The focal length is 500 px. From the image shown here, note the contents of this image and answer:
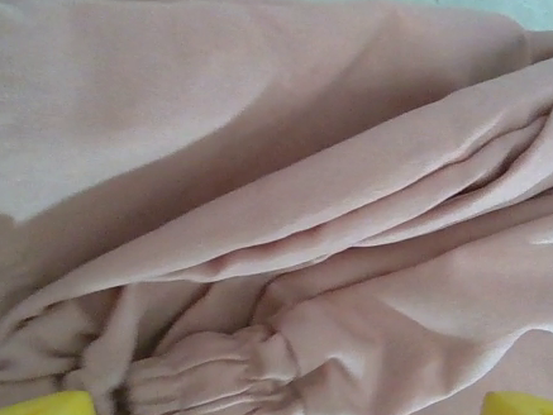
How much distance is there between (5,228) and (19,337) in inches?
0.90

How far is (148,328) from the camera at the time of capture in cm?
11.3

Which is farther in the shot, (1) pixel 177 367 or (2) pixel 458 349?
(2) pixel 458 349

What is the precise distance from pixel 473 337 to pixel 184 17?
111mm

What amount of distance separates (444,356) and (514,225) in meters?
0.043

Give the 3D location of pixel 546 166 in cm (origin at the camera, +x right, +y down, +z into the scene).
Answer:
(7.4, -1.1, 13.5)

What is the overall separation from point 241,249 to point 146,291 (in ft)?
0.076

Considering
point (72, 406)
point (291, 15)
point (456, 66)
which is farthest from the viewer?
point (456, 66)

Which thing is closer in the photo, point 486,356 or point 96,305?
point 96,305

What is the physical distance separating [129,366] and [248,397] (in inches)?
1.14

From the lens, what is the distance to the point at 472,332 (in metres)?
0.134

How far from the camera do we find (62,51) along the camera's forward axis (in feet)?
0.338

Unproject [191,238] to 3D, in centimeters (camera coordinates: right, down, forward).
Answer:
(-1.8, 0.7, 10.7)

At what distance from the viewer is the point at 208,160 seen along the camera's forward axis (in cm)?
12.3

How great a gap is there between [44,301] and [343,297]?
71 millimetres

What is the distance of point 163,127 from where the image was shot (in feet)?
0.366

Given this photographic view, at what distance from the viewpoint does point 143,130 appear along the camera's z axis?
109 millimetres

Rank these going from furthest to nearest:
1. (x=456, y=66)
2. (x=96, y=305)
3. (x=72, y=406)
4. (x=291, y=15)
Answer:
1. (x=456, y=66)
2. (x=291, y=15)
3. (x=96, y=305)
4. (x=72, y=406)

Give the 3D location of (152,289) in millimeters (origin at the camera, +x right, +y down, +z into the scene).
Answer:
(-28, 18, 112)

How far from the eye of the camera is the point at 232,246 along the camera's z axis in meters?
0.109

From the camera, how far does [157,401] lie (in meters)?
0.106

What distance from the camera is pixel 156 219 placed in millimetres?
121

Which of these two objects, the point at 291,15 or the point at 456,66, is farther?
the point at 456,66
